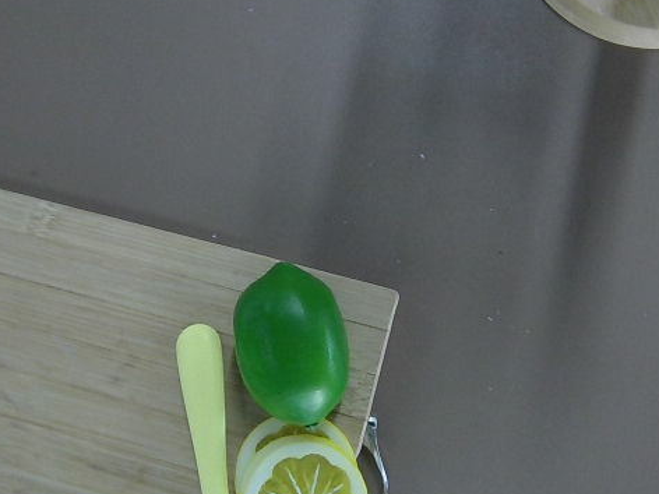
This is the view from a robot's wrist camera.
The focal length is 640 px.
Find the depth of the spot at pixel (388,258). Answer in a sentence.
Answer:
The range from the camera to the spot at pixel (388,258) is 33.6cm.
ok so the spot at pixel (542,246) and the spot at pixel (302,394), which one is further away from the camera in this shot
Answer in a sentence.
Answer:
Comparing how far the spot at pixel (542,246) and the spot at pixel (302,394) are from the camera, the farther is the spot at pixel (542,246).
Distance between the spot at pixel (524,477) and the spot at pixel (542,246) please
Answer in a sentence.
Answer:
Taking depth into account, the spot at pixel (524,477) and the spot at pixel (542,246) are 11.7cm apart.
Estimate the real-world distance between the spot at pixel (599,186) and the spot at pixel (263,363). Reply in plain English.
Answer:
Straight-line distance, the spot at pixel (599,186) to the spot at pixel (263,363): 19.6cm.
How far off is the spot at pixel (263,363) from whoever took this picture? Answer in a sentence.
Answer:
Along the camera's viewing axis, the spot at pixel (263,363) is 27.2cm out.
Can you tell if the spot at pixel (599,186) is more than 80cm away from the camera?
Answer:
no
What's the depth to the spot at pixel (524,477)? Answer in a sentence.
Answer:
As far as I can tell, the spot at pixel (524,477) is 31.6cm from the camera.
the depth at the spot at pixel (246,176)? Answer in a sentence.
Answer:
The image puts the spot at pixel (246,176) at a depth of 34.7cm.
